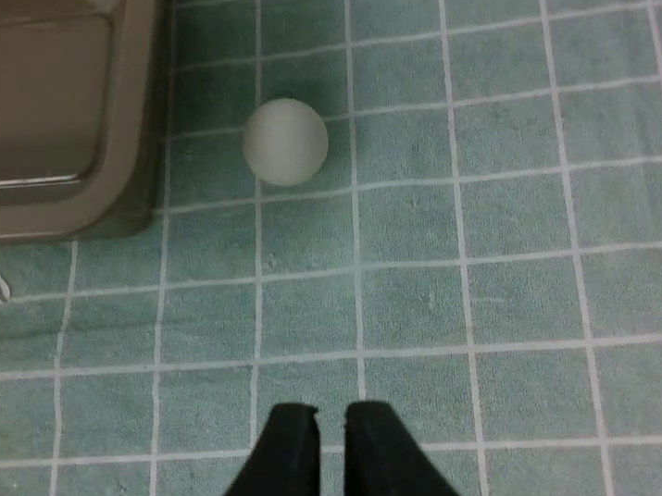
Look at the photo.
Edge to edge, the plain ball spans 0.040 m.
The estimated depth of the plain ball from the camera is 0.381 m.
